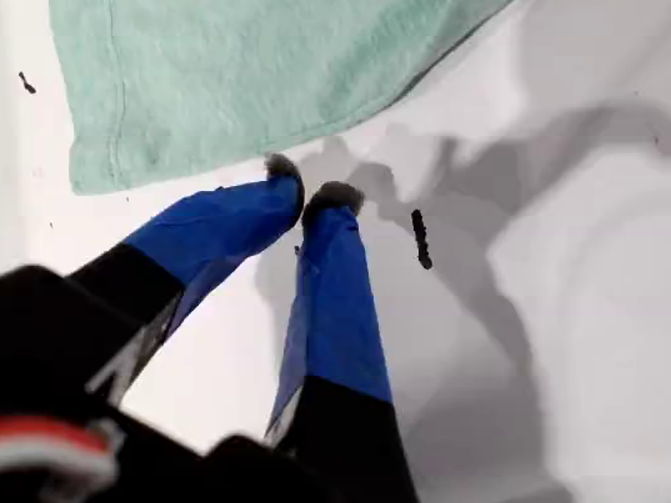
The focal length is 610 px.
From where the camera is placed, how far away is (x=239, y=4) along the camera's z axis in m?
0.200

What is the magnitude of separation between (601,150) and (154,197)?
0.154 meters

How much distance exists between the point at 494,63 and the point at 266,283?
4.06 inches

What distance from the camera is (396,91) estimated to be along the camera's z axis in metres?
0.180

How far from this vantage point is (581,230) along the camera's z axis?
169 millimetres

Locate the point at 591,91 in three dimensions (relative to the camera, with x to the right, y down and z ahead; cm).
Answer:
(6.6, -4.1, 16.3)

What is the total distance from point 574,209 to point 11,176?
22.9 centimetres

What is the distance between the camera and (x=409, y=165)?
0.187m

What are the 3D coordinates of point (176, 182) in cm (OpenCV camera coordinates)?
(-5.9, -2.6, 22.5)

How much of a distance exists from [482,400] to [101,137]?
0.170m

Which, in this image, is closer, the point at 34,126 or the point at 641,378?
the point at 641,378

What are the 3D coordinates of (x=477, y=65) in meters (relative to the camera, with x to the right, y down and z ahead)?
(0.039, -0.052, 0.174)

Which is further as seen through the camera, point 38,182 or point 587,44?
point 38,182

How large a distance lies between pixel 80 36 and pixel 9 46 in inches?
1.70

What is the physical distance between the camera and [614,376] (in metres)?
0.172

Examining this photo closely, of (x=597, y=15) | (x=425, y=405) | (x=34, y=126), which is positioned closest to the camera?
(x=597, y=15)

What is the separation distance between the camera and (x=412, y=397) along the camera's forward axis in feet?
0.652

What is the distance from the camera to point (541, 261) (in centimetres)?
17.5

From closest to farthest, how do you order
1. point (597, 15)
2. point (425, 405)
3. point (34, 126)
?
point (597, 15) → point (425, 405) → point (34, 126)

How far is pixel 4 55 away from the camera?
0.255 m

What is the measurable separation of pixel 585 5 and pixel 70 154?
0.633 feet

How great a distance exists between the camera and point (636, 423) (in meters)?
0.171

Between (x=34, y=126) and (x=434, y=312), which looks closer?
(x=434, y=312)
